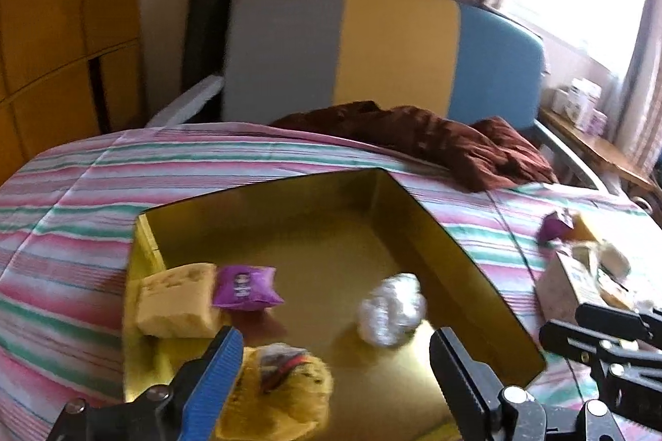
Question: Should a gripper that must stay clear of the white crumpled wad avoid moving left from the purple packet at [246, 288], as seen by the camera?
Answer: no

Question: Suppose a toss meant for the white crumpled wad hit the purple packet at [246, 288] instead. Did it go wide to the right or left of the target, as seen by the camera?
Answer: left

